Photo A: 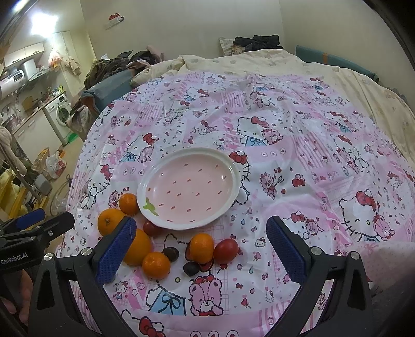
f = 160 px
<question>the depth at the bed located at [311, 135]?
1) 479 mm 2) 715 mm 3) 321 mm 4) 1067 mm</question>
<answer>3) 321 mm</answer>
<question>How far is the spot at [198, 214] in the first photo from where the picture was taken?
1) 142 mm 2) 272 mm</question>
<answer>2) 272 mm</answer>
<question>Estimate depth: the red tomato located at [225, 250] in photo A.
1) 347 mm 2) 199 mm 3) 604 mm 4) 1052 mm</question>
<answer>2) 199 mm</answer>
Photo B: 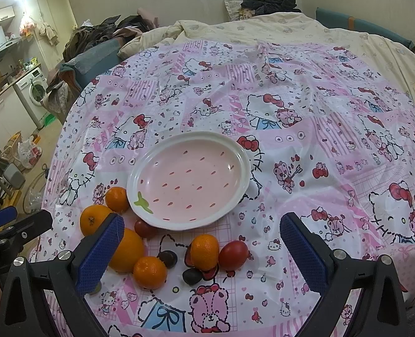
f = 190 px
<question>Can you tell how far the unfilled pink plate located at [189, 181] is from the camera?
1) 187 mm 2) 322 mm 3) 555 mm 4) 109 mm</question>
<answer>2) 322 mm</answer>
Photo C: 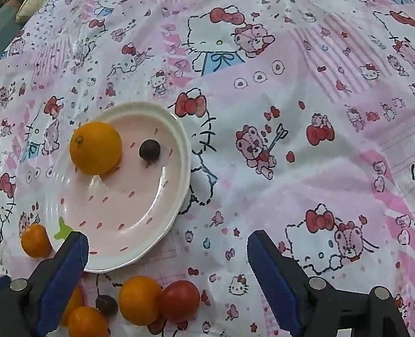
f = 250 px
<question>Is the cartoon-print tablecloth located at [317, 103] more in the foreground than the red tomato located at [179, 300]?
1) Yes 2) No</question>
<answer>2) No</answer>
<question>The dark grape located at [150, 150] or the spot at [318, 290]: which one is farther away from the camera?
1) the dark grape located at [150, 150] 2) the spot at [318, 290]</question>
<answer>1) the dark grape located at [150, 150]</answer>
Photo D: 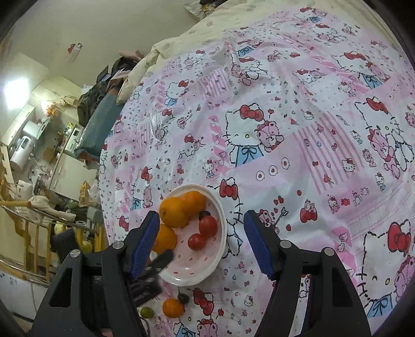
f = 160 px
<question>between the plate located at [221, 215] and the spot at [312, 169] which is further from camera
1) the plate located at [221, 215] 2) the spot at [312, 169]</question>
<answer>1) the plate located at [221, 215]</answer>
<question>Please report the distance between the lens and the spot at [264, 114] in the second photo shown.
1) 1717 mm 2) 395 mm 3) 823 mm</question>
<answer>2) 395 mm</answer>
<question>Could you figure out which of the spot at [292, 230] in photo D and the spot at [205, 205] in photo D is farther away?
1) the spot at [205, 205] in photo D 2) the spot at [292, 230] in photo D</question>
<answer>1) the spot at [205, 205] in photo D</answer>
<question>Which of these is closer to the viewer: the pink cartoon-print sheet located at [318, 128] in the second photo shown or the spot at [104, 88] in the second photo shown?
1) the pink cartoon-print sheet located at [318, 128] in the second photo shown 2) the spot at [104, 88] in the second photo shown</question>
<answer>1) the pink cartoon-print sheet located at [318, 128] in the second photo shown</answer>
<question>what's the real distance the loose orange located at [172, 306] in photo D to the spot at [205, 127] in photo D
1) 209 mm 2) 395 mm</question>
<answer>2) 395 mm</answer>
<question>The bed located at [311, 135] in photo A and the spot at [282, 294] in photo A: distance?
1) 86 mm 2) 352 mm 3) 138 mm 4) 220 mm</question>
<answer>2) 352 mm</answer>
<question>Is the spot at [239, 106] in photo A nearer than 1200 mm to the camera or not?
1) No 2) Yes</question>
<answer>2) Yes</answer>
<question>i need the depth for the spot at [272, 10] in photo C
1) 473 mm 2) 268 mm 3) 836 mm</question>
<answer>2) 268 mm</answer>
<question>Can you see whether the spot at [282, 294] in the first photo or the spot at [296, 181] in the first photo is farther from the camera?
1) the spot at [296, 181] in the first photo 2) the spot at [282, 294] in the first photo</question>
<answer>1) the spot at [296, 181] in the first photo</answer>
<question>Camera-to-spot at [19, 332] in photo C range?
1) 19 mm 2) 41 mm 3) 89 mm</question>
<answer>2) 41 mm</answer>
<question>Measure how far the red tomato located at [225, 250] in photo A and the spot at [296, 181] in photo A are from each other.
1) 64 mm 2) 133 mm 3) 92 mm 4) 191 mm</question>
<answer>4) 191 mm</answer>
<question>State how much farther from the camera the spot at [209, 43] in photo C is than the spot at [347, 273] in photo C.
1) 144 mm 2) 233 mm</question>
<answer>1) 144 mm</answer>
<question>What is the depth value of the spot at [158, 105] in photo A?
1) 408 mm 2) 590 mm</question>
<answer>2) 590 mm</answer>
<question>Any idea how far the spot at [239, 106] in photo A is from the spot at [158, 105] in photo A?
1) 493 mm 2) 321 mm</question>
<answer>2) 321 mm</answer>
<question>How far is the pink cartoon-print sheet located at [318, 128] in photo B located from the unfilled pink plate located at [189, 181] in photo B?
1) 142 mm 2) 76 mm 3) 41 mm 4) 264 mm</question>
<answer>4) 264 mm</answer>
